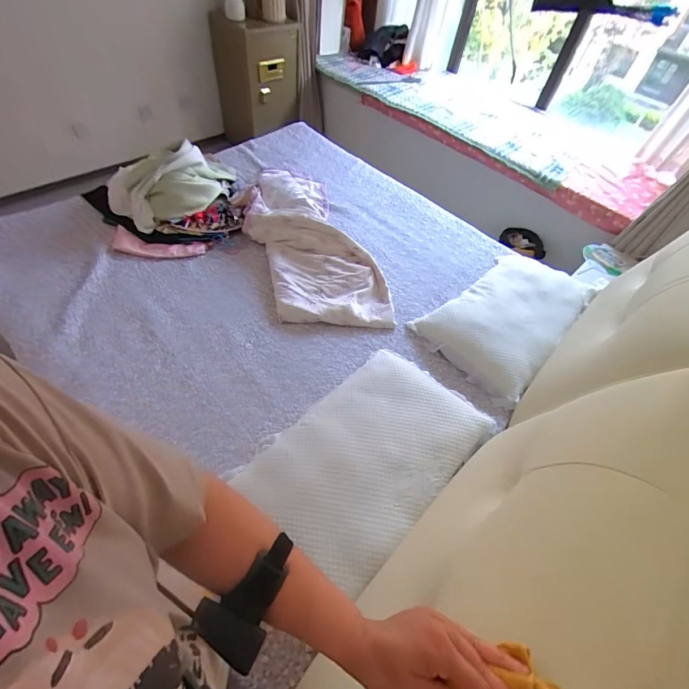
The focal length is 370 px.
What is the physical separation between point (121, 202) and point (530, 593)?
181.0 centimetres

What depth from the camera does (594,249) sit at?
1780 millimetres

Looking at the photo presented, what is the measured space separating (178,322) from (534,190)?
1905 mm

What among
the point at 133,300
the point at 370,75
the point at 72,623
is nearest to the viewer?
the point at 72,623

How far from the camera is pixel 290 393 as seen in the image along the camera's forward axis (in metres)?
1.174

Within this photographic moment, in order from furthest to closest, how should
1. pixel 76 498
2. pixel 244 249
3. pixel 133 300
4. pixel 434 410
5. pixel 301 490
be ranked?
pixel 244 249 → pixel 133 300 → pixel 434 410 → pixel 301 490 → pixel 76 498

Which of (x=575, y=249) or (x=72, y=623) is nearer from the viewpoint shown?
(x=72, y=623)

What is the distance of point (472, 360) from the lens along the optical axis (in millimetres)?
1244

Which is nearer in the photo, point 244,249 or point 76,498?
point 76,498

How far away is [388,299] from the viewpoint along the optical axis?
1394mm

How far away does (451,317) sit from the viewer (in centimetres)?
131.0

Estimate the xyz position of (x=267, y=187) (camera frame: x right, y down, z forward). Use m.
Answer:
(-0.332, -0.680, 1.600)

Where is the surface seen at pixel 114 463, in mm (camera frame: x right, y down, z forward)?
(-173, 89, 277)

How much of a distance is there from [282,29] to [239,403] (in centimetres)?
234.8

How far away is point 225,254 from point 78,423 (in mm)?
1324

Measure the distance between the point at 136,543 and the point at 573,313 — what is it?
144.7 centimetres

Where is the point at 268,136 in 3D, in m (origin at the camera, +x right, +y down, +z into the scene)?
(-0.410, -1.131, 2.004)

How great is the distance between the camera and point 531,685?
1.110ft

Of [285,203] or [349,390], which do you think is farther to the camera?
[285,203]

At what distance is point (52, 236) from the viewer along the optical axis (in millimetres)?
1426

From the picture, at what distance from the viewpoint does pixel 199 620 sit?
34.7 centimetres

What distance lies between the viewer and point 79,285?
1322 mm

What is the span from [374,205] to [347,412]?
43.65 inches
